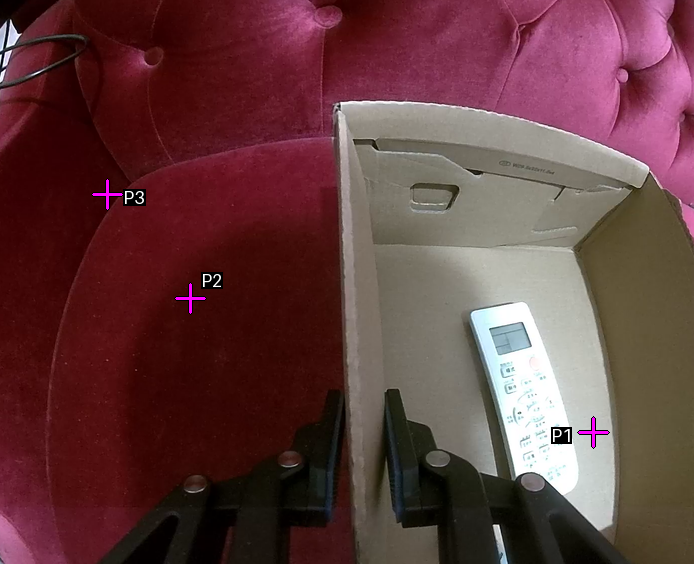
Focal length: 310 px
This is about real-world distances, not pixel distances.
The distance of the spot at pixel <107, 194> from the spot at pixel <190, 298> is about 22.3 centimetres.
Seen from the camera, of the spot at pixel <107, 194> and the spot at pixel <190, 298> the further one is the spot at pixel <107, 194>.
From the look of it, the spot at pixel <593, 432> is 15.5 centimetres from the camera.
